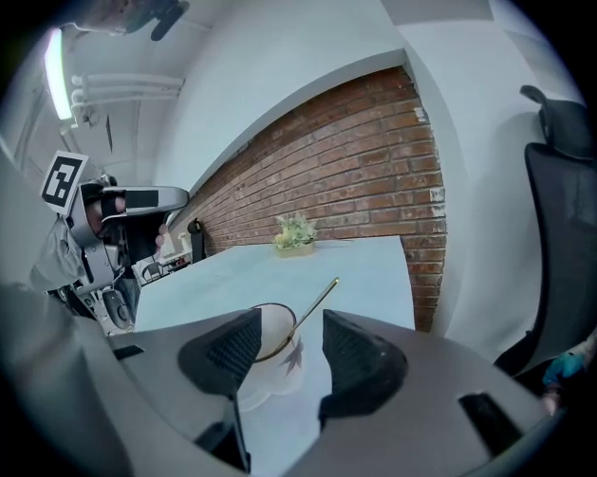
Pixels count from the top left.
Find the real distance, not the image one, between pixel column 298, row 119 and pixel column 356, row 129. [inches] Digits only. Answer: 11.5
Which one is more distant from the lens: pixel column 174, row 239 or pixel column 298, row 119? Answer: pixel column 174, row 239
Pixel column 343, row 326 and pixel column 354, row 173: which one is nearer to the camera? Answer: pixel column 343, row 326
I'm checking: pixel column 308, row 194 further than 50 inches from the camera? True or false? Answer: false
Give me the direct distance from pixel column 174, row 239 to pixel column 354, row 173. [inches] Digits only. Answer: 167.1
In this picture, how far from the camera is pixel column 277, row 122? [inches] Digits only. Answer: 25.4
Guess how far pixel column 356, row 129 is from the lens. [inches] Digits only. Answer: 18.8
